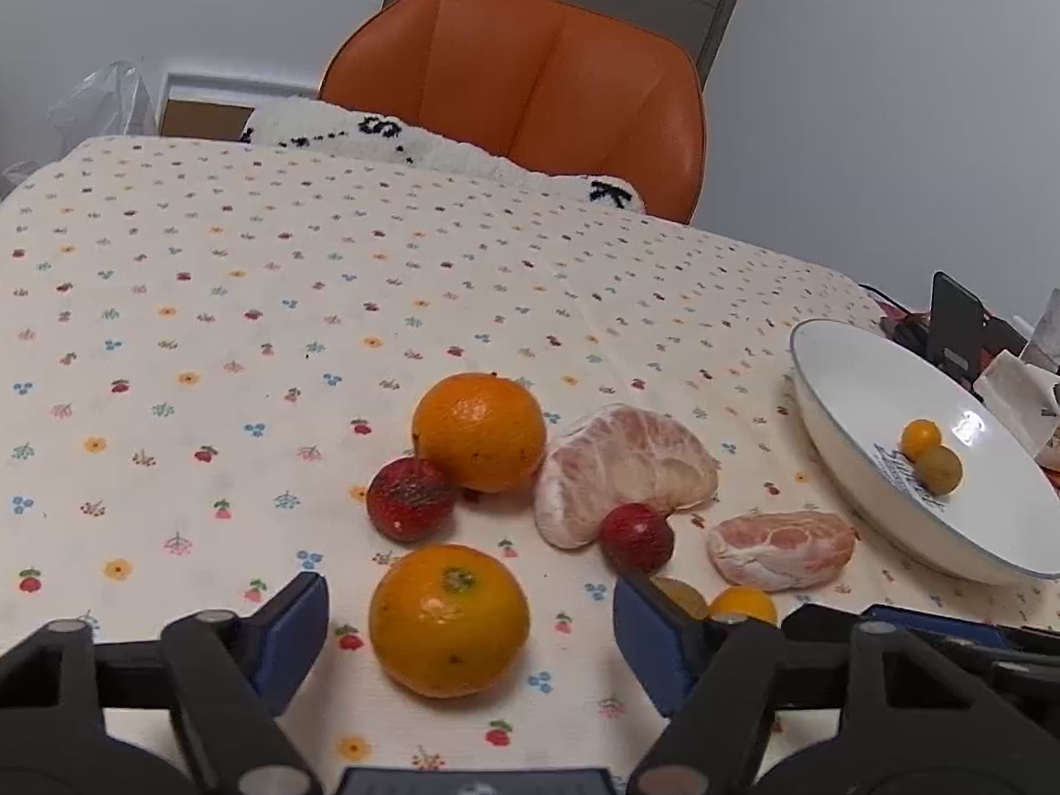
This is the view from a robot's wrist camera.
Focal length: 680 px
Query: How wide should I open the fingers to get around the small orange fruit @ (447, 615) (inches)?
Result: 1.4 in
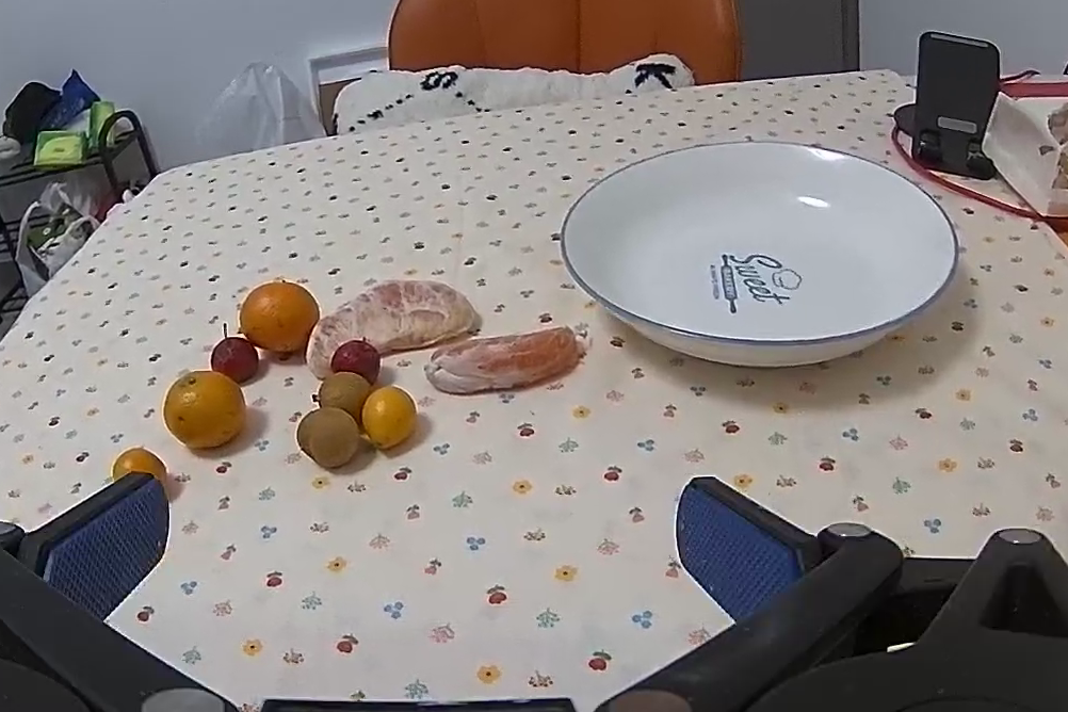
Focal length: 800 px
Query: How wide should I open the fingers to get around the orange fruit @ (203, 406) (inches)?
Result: 1.5 in
